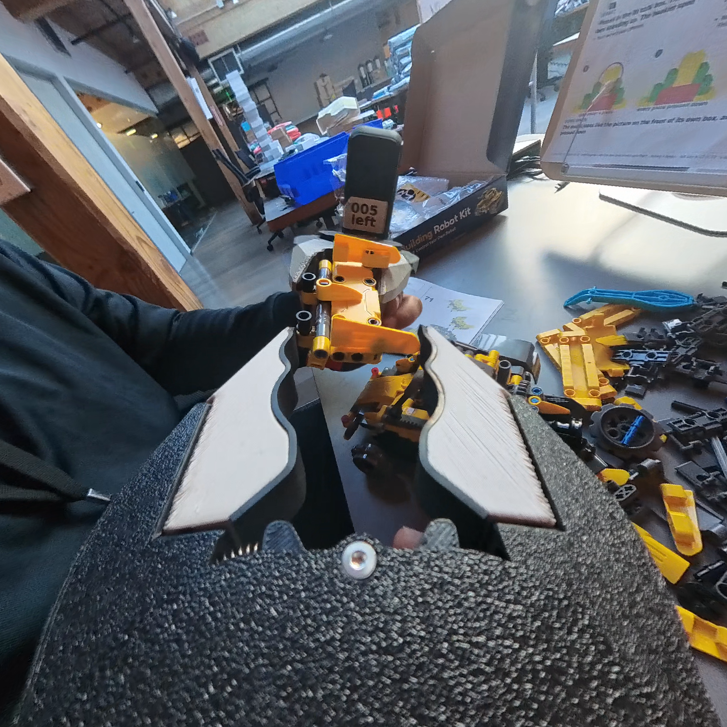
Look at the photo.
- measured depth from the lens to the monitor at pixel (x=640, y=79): 349 mm
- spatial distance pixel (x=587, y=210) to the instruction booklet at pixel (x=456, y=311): 284 mm
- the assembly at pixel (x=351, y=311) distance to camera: 151 mm
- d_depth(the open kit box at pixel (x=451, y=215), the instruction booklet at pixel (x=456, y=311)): 120 mm
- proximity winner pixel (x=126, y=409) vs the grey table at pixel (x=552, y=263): pixel (x=126, y=409)
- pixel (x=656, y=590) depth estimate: 53 mm
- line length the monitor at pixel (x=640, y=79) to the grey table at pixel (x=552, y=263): 208 mm
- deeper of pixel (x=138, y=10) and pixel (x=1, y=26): pixel (x=138, y=10)
